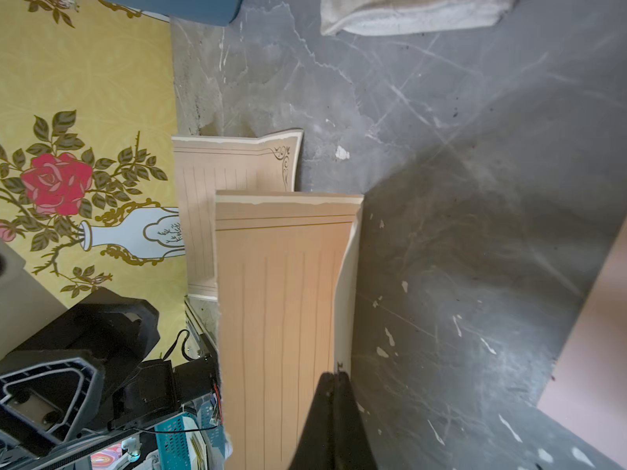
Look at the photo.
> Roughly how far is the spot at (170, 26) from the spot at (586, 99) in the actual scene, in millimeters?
844mm
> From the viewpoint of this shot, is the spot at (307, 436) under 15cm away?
yes
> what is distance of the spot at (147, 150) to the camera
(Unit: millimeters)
680mm
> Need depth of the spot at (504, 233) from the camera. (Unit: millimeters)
108mm
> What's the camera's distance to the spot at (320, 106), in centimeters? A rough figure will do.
20cm
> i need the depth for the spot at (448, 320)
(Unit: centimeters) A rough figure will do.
13cm
